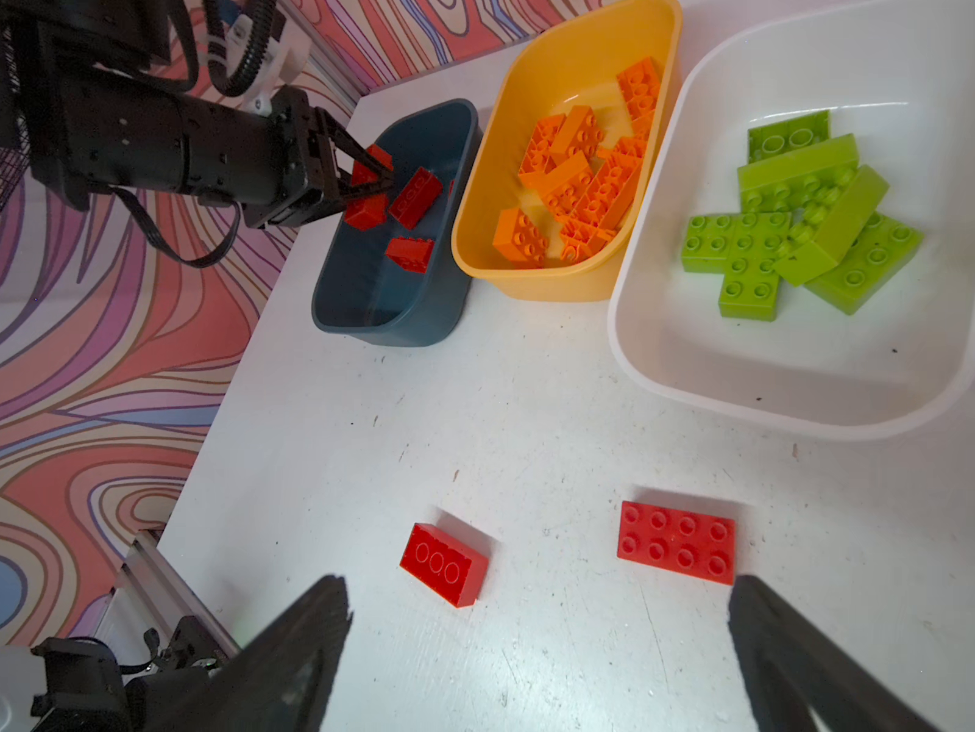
Operator: Splitting the picture with one vertical line so the upturned brick seen at x=445, y=565 and the studs-up brick seen at x=677, y=541 land on different sides, which side gets the upturned brick seen at x=445, y=565: right or left?
Robot: left
Operator: Someone directly behind the camera, looking where it looks, wants to face the studs-up brick seen at x=677, y=541. Should they turn left or right?
Robot: right
